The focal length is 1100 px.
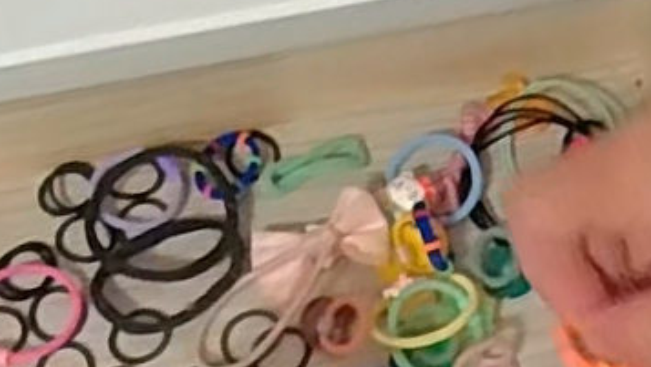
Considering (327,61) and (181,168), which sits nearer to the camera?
(181,168)

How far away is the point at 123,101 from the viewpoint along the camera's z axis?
0.443 meters

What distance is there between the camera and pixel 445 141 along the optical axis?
0.404m

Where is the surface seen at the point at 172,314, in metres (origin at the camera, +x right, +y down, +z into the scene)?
(-0.052, 0.045, 0.375)

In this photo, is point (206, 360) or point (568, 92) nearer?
point (206, 360)

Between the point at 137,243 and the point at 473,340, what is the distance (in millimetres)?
122

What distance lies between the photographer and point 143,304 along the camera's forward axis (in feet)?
1.246

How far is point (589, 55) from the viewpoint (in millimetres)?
433

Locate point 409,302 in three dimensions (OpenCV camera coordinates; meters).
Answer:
(0.028, 0.039, 0.368)

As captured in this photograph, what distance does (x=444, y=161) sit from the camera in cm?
40.2

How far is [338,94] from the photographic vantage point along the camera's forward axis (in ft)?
1.457

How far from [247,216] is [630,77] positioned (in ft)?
0.515

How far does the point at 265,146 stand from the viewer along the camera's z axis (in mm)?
407

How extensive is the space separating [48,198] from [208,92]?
0.274 ft

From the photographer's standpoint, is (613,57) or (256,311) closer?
(256,311)

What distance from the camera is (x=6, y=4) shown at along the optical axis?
46.5 centimetres

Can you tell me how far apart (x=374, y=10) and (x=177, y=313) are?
14.9 centimetres

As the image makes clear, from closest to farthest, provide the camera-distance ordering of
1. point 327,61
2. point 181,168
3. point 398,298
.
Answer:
point 398,298
point 181,168
point 327,61

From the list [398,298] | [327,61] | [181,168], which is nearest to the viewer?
[398,298]

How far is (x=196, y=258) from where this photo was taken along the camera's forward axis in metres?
0.382

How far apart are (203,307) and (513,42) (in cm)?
16.3

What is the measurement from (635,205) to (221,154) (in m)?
0.189

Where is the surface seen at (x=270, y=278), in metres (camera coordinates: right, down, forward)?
(-0.019, 0.032, 0.378)
